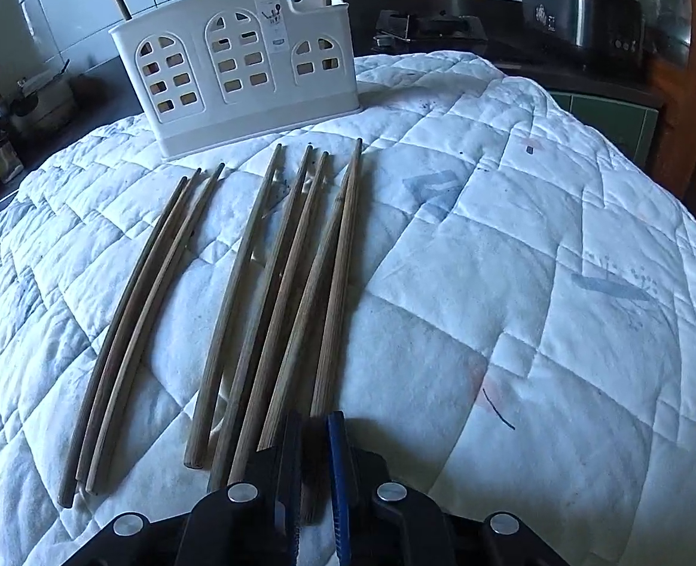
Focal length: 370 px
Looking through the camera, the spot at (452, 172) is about 23.2 cm away.
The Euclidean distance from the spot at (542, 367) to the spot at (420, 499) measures 8.8 cm.
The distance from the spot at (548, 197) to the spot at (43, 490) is 32.1 cm.
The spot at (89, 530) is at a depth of 9.3 cm.
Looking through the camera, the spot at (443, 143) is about 26.2 cm away.
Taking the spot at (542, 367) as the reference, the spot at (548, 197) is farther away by 7.8 cm.
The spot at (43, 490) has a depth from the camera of 10.2 cm.
